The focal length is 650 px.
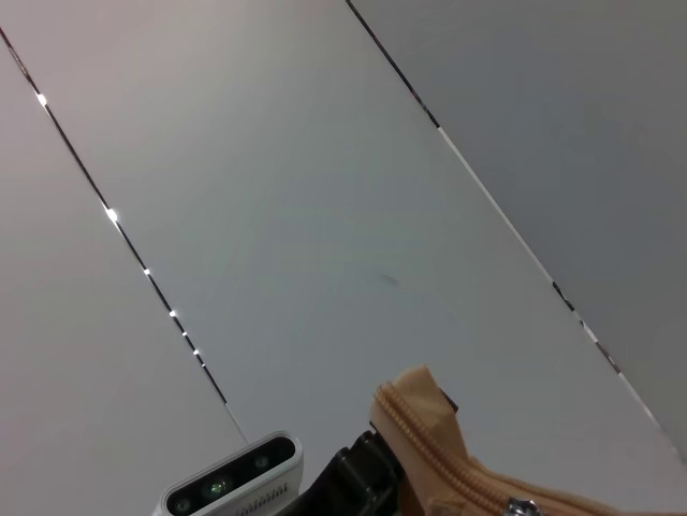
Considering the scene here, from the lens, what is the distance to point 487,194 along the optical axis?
0.840 metres

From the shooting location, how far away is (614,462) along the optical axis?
76.9 cm

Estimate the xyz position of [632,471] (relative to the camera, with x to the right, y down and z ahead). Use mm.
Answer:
(330, 248, 770)

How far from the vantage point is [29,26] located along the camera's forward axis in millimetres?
839

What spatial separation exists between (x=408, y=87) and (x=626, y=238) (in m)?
0.346

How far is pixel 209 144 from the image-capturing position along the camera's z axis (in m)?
0.827

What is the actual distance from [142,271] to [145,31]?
0.322 meters

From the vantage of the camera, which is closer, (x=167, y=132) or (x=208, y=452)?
(x=208, y=452)

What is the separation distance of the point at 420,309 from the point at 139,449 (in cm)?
35.9

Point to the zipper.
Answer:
[452,462]

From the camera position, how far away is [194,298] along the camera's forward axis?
2.543 feet

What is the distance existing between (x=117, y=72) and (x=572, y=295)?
25.13 inches

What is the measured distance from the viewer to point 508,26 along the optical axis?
27.43 inches

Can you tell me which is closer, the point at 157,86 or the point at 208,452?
the point at 208,452

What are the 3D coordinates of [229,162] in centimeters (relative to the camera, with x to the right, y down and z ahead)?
(-15.4, -12.2, 82.3)

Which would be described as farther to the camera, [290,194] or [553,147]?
[290,194]

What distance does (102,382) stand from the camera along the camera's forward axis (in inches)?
29.20

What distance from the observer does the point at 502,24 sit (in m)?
0.702
